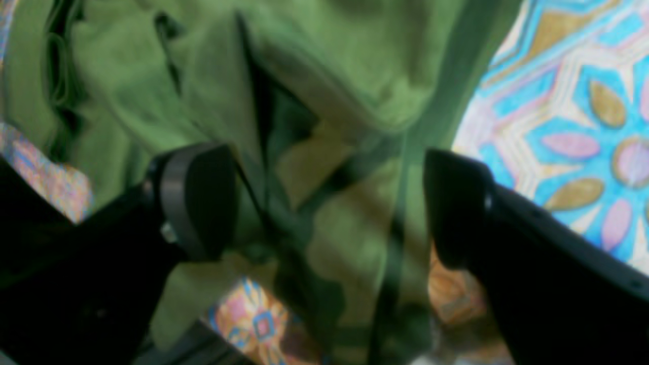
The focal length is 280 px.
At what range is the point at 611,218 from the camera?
88 mm

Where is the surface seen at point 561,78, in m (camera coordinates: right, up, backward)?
(0.082, 0.036, -0.094)

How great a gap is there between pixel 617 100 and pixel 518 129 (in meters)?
0.028

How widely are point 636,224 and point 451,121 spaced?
2.57 inches

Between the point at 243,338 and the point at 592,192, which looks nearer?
the point at 592,192

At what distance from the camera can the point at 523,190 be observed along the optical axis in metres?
0.099

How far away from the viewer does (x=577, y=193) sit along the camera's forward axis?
92 mm

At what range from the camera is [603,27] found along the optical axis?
89 mm

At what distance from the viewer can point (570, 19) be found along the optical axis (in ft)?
0.305

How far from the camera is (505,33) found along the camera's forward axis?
0.327 ft

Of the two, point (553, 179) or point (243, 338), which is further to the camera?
point (243, 338)

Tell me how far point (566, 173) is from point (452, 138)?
0.132 ft

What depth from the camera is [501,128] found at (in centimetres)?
10.1

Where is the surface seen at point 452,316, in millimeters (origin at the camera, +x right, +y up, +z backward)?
(50, -52, -107)

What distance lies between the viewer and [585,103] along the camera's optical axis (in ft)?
0.299

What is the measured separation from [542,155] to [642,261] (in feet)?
0.142
